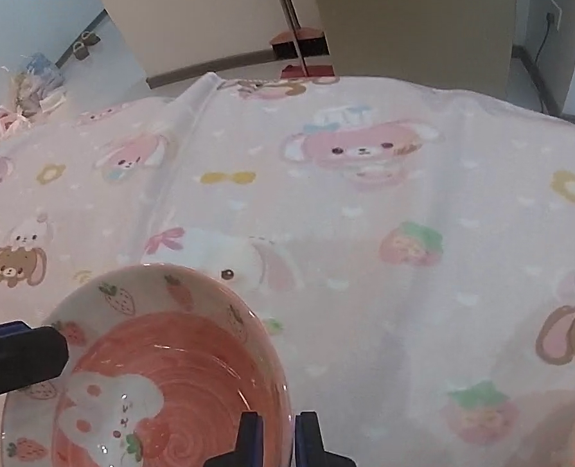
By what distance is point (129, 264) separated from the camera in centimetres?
20.8

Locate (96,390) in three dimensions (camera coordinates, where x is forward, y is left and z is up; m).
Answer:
(0.145, 0.083, -0.064)

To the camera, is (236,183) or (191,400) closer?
(191,400)

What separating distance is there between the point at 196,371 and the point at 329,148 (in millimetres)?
139

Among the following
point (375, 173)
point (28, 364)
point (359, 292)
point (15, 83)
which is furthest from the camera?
point (15, 83)

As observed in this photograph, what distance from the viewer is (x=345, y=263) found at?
0.175 meters

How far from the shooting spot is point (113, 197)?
24.3 centimetres

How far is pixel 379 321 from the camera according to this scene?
15.6 centimetres

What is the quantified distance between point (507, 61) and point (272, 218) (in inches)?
41.55

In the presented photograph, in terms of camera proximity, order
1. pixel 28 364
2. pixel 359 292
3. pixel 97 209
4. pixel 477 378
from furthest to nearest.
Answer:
pixel 97 209 → pixel 359 292 → pixel 477 378 → pixel 28 364

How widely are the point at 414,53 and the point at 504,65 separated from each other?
0.257m

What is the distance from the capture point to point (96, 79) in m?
2.069

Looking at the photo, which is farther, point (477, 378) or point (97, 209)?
point (97, 209)

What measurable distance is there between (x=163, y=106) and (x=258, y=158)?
0.113 m

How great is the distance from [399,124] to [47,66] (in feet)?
9.381

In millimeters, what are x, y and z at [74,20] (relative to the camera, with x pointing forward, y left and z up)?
(2559, 1669, 1858)

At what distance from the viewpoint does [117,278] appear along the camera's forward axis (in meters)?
0.130

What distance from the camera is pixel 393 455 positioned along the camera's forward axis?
0.125 meters

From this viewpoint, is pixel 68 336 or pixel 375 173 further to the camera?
pixel 375 173

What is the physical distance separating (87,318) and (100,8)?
374.0 cm

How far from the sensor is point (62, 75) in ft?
7.794

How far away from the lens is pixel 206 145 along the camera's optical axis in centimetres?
24.5

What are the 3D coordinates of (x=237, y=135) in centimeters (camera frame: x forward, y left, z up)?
(24.4, 3.1, 6.3)
